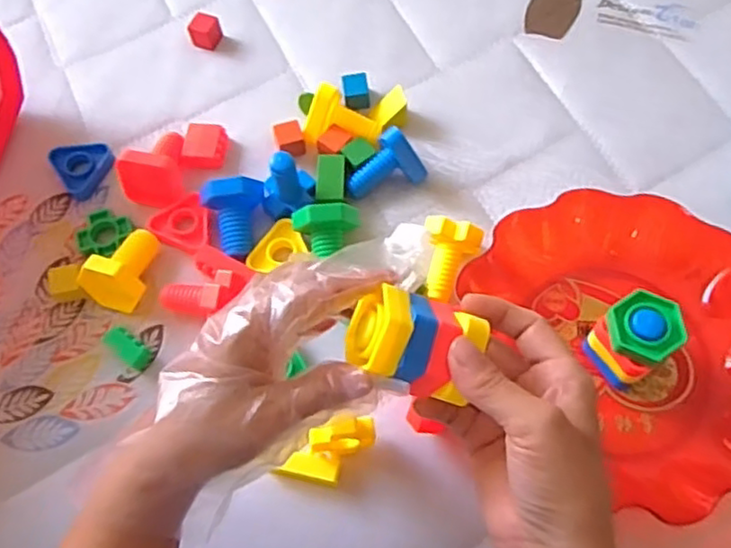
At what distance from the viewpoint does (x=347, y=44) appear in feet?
1.84

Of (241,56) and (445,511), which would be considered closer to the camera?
(445,511)

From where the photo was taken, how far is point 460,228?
45.3 cm

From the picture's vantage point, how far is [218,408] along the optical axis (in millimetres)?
284

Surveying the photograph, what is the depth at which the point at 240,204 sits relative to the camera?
46.9cm

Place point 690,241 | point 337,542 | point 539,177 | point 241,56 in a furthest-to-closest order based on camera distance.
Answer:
1. point 241,56
2. point 539,177
3. point 690,241
4. point 337,542

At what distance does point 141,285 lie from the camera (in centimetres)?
46.4

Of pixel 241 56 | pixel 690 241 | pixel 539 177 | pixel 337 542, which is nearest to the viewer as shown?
pixel 337 542

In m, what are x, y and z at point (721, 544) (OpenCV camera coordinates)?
(0.213, 0.162, 0.402)

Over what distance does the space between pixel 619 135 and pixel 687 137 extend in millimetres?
52

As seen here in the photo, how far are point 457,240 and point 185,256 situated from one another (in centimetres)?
19.4

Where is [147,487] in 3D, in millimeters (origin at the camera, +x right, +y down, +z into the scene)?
(-93, 91, 285)

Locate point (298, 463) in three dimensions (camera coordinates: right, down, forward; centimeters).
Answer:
(-4.1, 11.6, 41.0)

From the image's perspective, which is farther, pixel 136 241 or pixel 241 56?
pixel 241 56

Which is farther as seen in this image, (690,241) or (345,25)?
(345,25)

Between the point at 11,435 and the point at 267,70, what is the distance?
333 mm

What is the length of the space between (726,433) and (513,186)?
0.717 ft

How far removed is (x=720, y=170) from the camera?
19.86 inches

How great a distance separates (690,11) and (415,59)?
0.772 ft

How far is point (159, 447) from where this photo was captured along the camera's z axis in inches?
11.11

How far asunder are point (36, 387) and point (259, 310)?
23.6 cm

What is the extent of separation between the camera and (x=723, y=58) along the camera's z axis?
1.783 feet

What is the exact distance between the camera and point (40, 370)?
455mm
